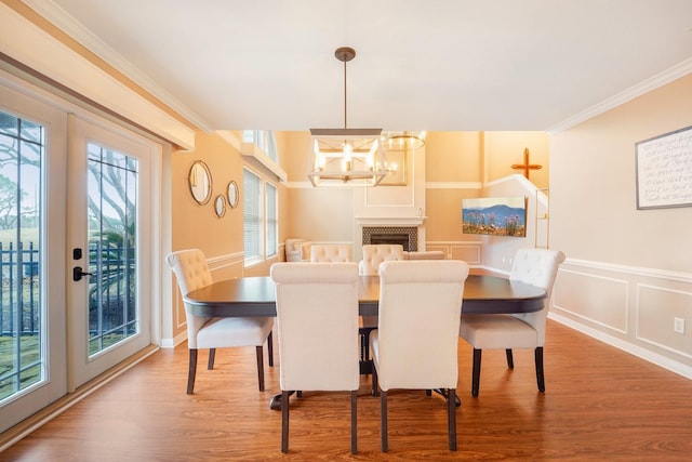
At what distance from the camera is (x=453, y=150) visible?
24.8 ft

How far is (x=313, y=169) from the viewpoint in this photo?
212 cm

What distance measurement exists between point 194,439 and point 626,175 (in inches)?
159

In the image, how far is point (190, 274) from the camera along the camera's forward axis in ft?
7.36

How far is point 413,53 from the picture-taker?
7.10ft

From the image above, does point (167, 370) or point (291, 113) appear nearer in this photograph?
point (167, 370)

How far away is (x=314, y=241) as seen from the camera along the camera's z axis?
7.68 m

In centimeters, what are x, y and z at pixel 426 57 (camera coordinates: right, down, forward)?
(59, -126, 222)

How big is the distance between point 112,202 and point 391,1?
95.0 inches

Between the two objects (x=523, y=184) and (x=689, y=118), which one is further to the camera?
(x=523, y=184)

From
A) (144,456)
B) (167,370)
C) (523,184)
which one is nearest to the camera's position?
(144,456)

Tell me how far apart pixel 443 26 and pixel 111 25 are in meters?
2.03

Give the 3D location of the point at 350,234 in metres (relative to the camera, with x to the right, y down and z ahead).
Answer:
(0.12, 0.08, 7.75)

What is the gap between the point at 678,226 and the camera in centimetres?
244

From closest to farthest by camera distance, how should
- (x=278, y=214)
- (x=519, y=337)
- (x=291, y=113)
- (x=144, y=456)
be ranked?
1. (x=144, y=456)
2. (x=519, y=337)
3. (x=291, y=113)
4. (x=278, y=214)

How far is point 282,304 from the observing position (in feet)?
4.90

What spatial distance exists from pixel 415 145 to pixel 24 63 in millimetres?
4817

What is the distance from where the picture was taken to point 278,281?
1454 millimetres

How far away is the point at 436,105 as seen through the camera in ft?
10.0

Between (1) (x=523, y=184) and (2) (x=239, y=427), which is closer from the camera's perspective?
(2) (x=239, y=427)

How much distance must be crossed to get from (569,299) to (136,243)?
180 inches

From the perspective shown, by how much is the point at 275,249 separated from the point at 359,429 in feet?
17.1

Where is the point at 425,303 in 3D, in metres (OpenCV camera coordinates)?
(0.39, 0.36, 1.51)
